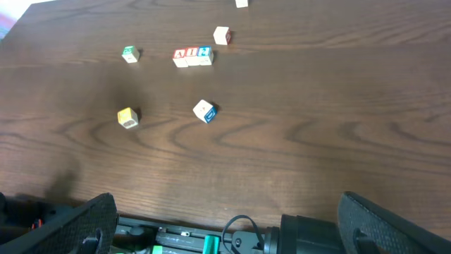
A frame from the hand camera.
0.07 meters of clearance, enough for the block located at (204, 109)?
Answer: Yep.
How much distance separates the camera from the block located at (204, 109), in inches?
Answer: Approx. 18 inches.
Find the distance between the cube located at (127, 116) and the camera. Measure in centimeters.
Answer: Approx. 49 centimeters.
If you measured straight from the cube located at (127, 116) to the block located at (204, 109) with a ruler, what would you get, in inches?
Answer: Approx. 7 inches.
